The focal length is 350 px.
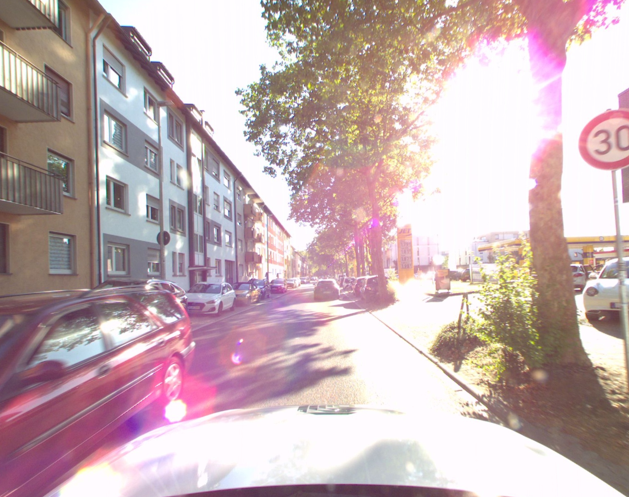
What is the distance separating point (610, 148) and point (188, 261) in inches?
913

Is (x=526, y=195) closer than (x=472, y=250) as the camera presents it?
Yes

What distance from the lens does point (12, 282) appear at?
34.3ft

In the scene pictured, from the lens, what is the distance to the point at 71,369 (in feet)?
8.50

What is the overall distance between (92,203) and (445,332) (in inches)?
550

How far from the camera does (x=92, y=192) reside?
560 inches

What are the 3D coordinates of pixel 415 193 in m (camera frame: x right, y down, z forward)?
(5.57, -2.93, 19.39)

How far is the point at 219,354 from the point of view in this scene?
704 centimetres

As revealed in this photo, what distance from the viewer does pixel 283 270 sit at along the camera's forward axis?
78472mm

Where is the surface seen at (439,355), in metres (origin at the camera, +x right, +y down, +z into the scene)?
(2.32, 1.96, 6.28)

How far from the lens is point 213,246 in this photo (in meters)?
29.1

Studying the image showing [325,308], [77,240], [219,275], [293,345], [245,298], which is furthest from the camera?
[219,275]

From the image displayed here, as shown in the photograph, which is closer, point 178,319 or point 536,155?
point 536,155

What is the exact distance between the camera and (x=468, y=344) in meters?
6.34

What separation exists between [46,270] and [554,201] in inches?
553

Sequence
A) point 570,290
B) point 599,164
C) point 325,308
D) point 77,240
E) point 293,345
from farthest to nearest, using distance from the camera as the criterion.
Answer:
point 325,308
point 77,240
point 293,345
point 570,290
point 599,164

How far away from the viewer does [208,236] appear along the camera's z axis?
28292mm

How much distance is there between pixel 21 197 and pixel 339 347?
9.10 meters

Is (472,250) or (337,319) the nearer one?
(472,250)

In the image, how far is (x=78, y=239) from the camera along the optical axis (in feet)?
43.8

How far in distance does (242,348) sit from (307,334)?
211 cm

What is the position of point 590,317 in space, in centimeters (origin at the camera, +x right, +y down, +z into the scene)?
(702, 173, 862)

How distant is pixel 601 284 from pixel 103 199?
17482 millimetres
